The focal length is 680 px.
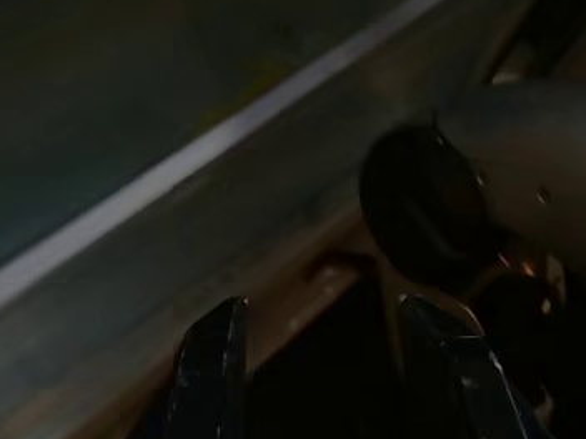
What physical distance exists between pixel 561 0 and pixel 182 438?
521mm

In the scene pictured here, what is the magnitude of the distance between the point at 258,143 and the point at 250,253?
0.529 ft

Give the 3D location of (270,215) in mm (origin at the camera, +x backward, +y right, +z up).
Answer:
(-523, -17, 3)

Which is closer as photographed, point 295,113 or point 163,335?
point 295,113

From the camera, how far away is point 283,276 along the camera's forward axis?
0.65 m

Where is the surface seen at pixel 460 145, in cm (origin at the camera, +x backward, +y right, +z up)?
(-31.7, 7.7, 3.4)

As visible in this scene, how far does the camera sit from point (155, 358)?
54.5 centimetres

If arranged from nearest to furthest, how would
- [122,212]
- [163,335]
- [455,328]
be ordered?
[455,328], [122,212], [163,335]

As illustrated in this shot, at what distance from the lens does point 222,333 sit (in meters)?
0.09

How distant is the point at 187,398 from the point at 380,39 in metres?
0.39

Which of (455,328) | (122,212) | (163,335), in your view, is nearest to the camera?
(455,328)

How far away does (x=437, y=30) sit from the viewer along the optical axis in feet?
1.61

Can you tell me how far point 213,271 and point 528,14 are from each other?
0.32m

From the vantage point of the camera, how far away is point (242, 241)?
1.717ft

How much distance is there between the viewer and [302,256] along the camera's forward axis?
0.65 metres

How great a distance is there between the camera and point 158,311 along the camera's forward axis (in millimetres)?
507

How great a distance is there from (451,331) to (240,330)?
0.03 metres

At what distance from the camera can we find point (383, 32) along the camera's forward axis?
43.6 cm

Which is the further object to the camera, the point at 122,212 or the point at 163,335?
the point at 163,335

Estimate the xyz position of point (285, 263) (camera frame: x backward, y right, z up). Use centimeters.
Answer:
(-62.4, -0.7, -4.1)

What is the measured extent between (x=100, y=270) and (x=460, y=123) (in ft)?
0.69

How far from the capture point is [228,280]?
0.56 meters
